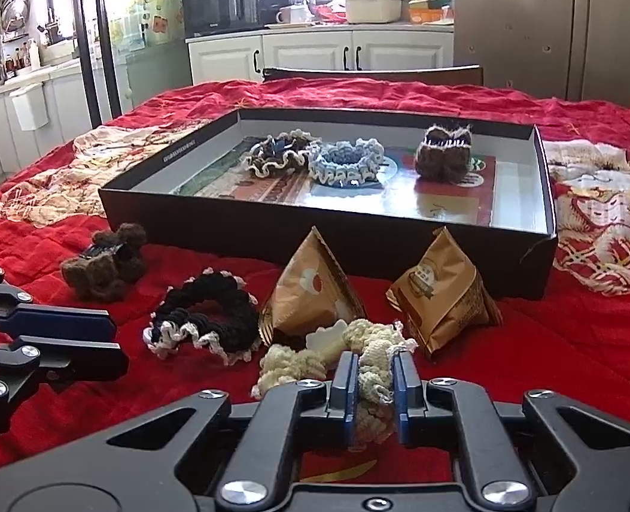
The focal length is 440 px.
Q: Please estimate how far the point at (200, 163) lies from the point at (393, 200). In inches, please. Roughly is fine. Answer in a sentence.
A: As the crow flies, the point at (200, 163) to the point at (393, 200) is 8 inches.
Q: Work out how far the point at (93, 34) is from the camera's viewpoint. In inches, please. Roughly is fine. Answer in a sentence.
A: The depth of the point at (93, 34) is 66 inches.
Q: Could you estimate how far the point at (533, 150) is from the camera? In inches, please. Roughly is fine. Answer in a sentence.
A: Along the camera's viewing axis, the point at (533, 150) is 14 inches out.
